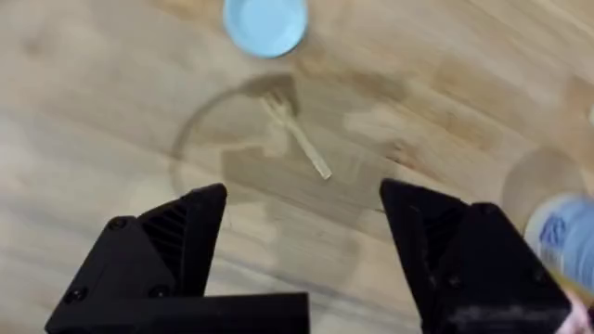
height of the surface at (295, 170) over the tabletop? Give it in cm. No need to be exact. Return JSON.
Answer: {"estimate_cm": 0}
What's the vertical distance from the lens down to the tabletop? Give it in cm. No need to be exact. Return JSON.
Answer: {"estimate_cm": 36}
